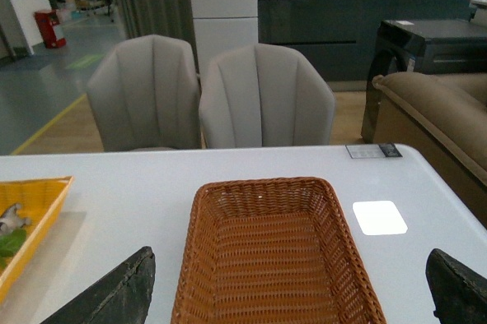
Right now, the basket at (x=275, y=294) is 395 mm from the gripper tips.
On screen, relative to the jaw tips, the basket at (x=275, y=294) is lower.
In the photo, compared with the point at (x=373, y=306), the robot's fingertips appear higher.
